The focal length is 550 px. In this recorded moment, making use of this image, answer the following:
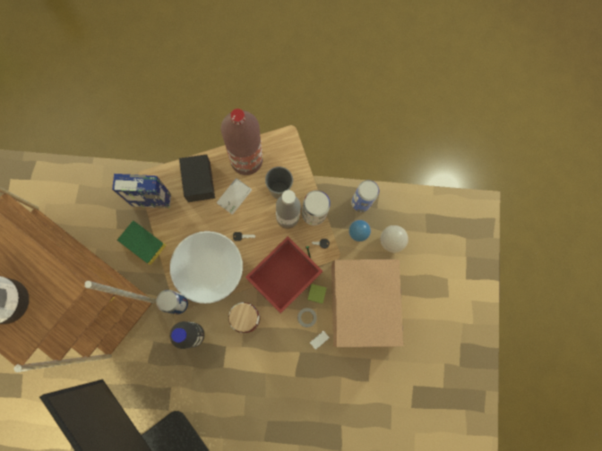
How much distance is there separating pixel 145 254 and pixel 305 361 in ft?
1.596

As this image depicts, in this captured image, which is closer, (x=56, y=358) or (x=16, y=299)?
(x=16, y=299)

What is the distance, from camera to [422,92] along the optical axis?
2534mm

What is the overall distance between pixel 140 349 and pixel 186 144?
126.3 centimetres

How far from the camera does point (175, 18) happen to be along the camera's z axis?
256.4 centimetres

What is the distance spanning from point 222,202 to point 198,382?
0.463m

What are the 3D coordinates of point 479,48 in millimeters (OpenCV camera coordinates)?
(834, -826, 2587)

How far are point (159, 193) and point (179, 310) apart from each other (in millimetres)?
288

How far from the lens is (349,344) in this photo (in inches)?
51.61

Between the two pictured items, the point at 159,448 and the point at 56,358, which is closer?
the point at 56,358

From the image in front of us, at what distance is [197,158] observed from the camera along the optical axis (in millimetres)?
1412

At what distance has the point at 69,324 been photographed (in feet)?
3.506

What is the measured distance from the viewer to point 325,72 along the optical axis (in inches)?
99.88

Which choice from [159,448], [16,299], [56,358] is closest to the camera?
[16,299]

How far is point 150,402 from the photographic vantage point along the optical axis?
136.1 cm

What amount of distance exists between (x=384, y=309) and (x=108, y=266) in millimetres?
705

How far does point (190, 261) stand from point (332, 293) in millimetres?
375

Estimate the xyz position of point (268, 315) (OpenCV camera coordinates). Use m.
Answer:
(-0.084, 0.231, 1.412)

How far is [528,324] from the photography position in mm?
2348

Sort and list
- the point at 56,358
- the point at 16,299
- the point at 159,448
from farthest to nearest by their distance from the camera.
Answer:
1. the point at 159,448
2. the point at 56,358
3. the point at 16,299

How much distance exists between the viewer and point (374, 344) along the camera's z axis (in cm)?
131.3

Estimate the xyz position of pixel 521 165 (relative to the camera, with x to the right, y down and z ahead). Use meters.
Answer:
(0.989, -0.271, 2.483)
